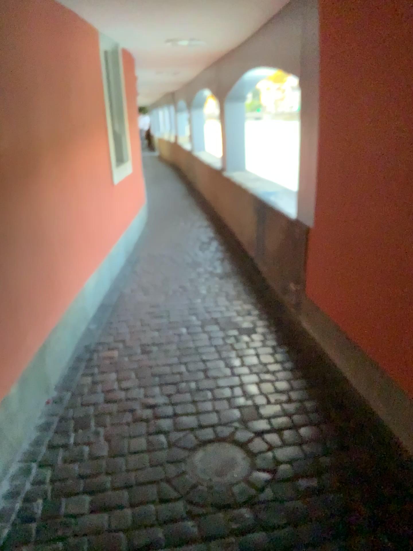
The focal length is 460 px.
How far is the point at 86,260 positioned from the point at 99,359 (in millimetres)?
752

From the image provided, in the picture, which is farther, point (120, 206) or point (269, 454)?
point (120, 206)

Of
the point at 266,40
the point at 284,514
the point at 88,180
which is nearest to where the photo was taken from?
the point at 284,514

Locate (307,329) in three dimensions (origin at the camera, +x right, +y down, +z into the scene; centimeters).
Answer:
(63, 37, 283)

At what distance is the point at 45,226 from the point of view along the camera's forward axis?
7.74 ft

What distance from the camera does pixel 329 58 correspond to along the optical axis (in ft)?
7.77

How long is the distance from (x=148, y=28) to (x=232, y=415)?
2.72 m

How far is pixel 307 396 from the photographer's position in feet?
7.36

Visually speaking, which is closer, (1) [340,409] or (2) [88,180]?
(1) [340,409]

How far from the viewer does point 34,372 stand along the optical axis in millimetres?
2111

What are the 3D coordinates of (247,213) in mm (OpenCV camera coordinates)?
(403, -543, 4457)

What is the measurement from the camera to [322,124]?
2514 millimetres

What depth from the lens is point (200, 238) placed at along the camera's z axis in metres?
4.65

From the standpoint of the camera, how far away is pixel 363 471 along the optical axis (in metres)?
1.77

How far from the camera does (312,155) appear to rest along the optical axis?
2.63m

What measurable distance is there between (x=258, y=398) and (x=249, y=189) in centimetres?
267

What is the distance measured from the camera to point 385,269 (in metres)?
1.98

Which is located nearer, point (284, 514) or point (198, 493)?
point (284, 514)

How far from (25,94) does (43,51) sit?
1.59 ft

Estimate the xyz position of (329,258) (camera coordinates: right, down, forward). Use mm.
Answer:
(689, -62, 2578)

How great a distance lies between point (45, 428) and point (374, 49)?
2189 millimetres

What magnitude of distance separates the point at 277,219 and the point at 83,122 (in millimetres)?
1542

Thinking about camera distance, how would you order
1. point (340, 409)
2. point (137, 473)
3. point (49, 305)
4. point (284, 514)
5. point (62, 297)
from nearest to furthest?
point (284, 514)
point (137, 473)
point (340, 409)
point (49, 305)
point (62, 297)
